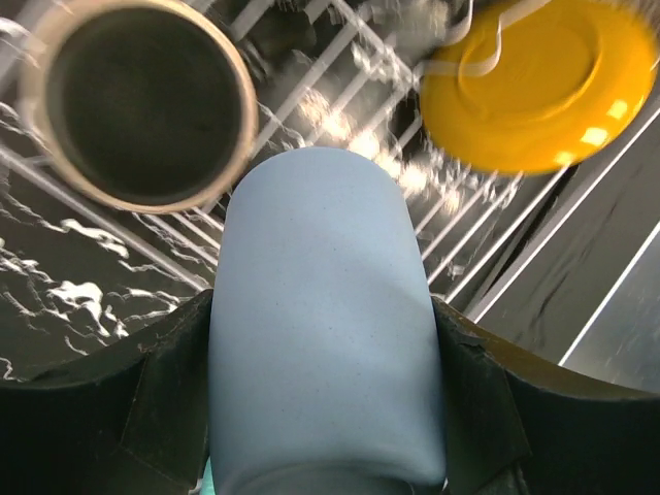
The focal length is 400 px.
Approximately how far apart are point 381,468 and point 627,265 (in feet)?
1.493

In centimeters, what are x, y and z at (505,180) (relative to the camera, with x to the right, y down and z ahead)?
(16.7, -6.7, 38.3)

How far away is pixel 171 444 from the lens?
0.093m

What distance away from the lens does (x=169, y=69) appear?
0.616ft

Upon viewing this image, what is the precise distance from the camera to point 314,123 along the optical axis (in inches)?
13.32

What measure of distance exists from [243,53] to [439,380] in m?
0.299

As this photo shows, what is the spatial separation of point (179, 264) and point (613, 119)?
334 mm

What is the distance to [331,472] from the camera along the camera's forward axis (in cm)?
9.1

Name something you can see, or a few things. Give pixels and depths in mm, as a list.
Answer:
- light blue cup (325, 320): 105 mm

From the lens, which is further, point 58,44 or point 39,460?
point 58,44

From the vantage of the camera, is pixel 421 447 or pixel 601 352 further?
pixel 601 352

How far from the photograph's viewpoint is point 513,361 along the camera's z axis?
86 mm

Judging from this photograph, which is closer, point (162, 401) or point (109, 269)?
point (162, 401)

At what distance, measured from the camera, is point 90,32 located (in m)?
0.178

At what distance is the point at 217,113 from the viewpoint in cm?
19.7

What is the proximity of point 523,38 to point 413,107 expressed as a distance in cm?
10.0

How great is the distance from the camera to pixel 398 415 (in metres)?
0.096

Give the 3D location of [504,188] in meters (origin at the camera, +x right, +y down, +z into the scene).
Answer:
(0.166, -0.061, 0.384)
